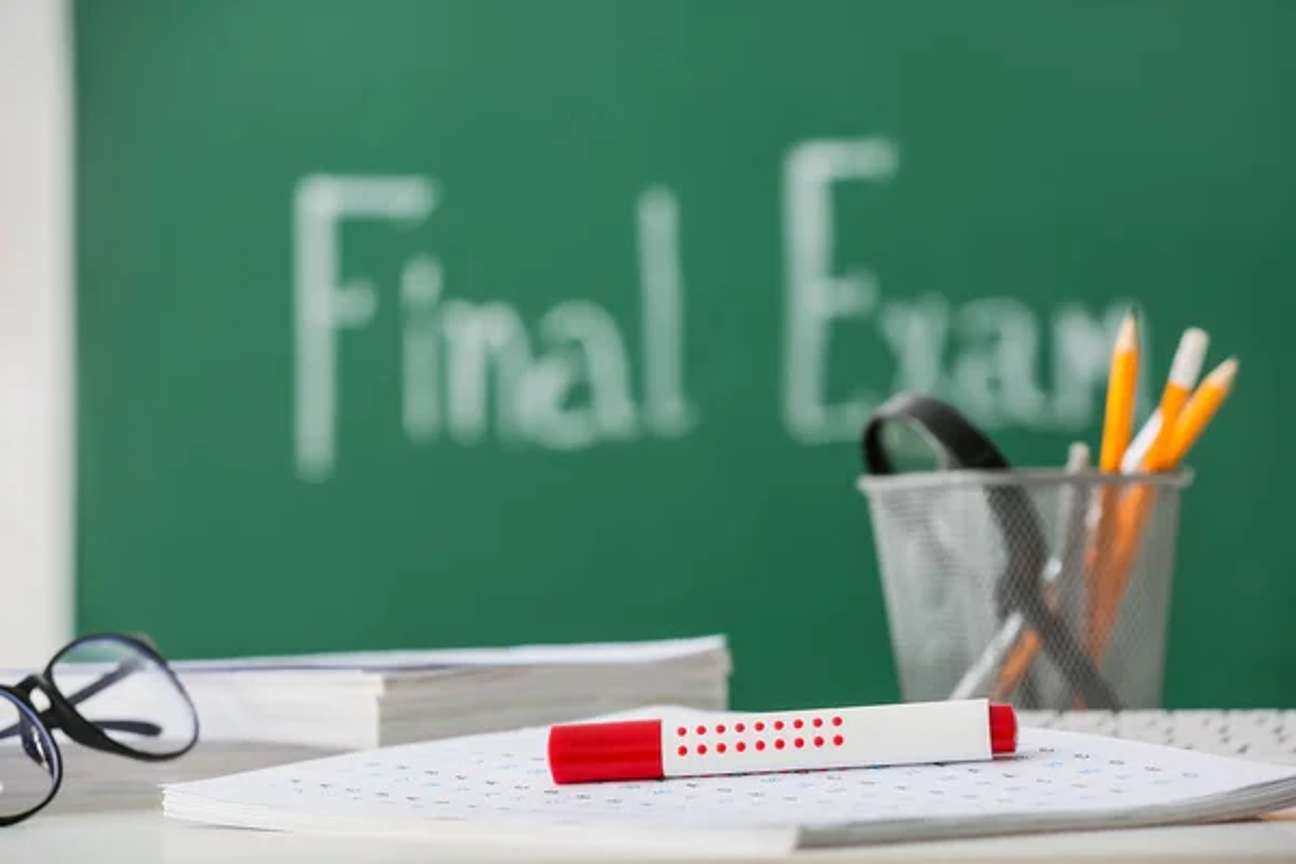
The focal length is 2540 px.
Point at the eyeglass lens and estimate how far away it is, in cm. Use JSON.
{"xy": [126, 694], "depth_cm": 75.0}
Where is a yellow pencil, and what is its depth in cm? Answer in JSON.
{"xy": [1111, 465], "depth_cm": 94.1}
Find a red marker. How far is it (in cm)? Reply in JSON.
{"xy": [783, 739], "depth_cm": 61.9}
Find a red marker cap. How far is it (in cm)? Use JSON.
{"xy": [605, 752], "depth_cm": 61.4}
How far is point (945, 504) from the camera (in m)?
0.924
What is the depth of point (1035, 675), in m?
0.877
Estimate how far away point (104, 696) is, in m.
0.764
